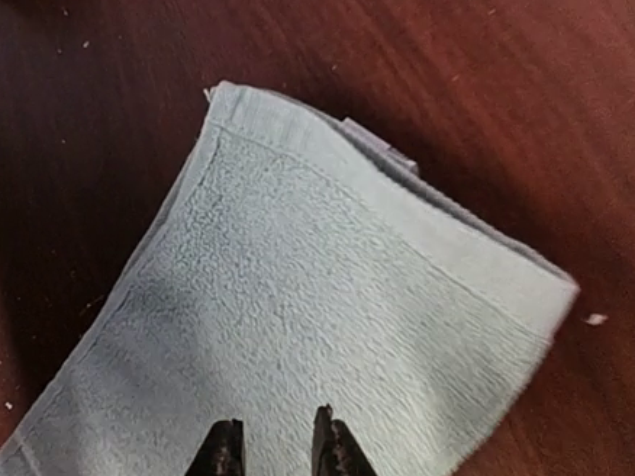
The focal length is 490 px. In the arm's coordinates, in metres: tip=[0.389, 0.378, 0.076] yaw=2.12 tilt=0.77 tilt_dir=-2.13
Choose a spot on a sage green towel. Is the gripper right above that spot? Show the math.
Sage green towel: at (300, 276)
Spot straight below the gripper: (353, 392)
Gap right in the picture ≈ -0.017 m
Gap up in the picture ≈ 0.040 m
Picture right, in the arm's axes = (cos(yaw), sin(yaw)) = (cos(2.12), sin(2.12)) = (-0.522, 0.853)
Picture up, in the arm's axes = (-sin(yaw), cos(yaw)) = (-0.853, -0.522)
Move = gap right · picture right + gap up · picture up = -0.017 · (-0.522, 0.853) + 0.040 · (-0.853, -0.522) = (-0.025, -0.035) m
New position = tip + move = (0.389, 0.378) + (-0.025, -0.035) = (0.364, 0.343) m
Length of the move = √((-0.025)² + (-0.035)²) = 0.043 m
Lined up (within 0.02 m)? 0.043 ≥ 0.02, so no
